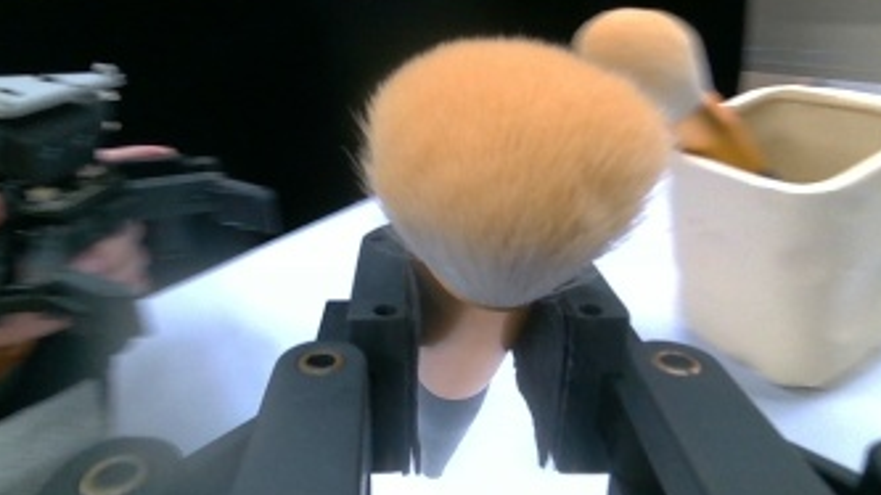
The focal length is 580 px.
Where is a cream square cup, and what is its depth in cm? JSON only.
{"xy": [805, 236], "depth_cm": 21.1}
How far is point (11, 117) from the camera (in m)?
0.267
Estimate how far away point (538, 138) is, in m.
0.063
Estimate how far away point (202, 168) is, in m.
0.337
